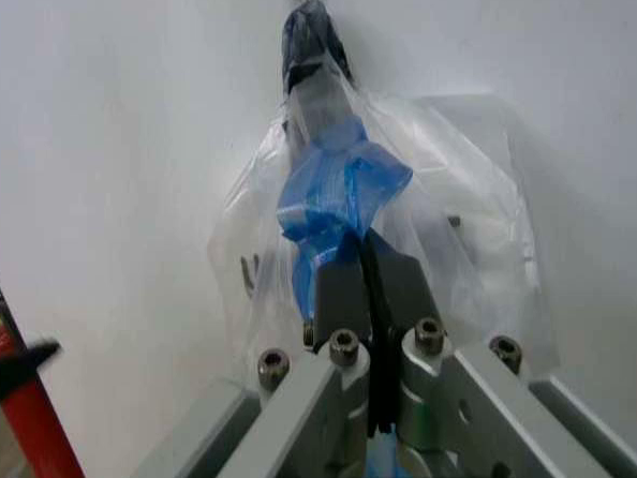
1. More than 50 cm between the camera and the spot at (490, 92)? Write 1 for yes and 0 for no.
0
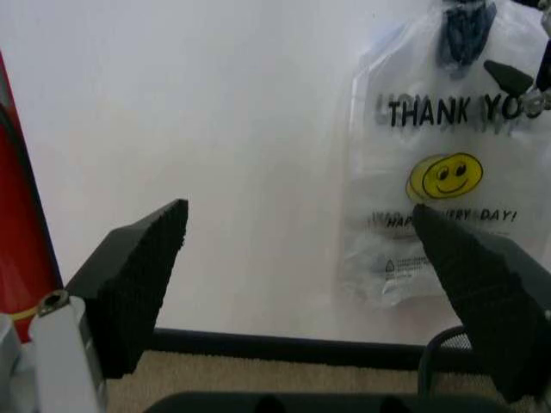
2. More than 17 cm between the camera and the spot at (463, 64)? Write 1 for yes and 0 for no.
1
